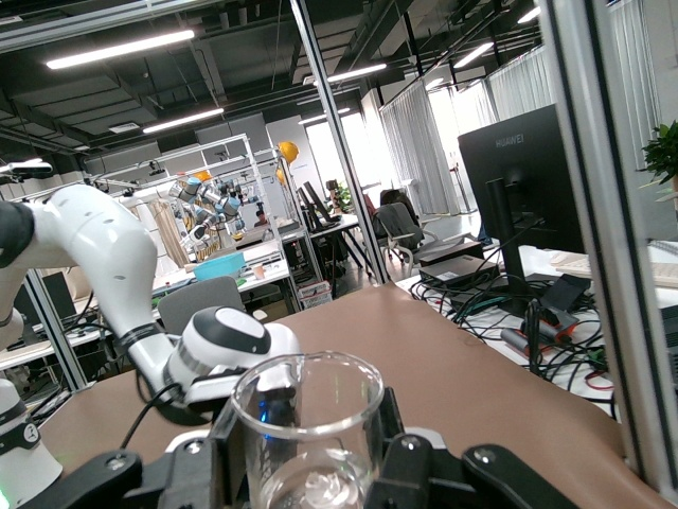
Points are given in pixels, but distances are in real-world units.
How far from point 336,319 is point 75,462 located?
2.486ft

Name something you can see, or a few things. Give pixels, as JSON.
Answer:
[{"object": "glass", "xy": [309, 425]}]

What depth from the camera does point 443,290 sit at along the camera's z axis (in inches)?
48.37

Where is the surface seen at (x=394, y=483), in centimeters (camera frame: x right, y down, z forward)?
(1.2, 5.1, 9.2)

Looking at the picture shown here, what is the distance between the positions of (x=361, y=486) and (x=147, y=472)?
66 mm

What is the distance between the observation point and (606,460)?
0.50 m

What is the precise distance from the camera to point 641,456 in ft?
1.46

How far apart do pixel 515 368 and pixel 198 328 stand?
57.9 cm

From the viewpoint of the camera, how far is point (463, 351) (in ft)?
2.87

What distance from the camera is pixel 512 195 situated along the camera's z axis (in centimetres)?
99.8

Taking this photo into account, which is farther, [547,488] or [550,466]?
[550,466]

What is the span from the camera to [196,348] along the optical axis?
0.45 m

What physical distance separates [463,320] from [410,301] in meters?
0.26

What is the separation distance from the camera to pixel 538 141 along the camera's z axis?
0.85 metres

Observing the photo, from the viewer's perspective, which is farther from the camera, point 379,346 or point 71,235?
point 379,346

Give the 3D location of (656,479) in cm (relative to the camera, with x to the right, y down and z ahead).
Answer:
(33.5, 23.8, 43.5)

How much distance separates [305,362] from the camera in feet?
0.53

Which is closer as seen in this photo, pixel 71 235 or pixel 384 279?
pixel 71 235
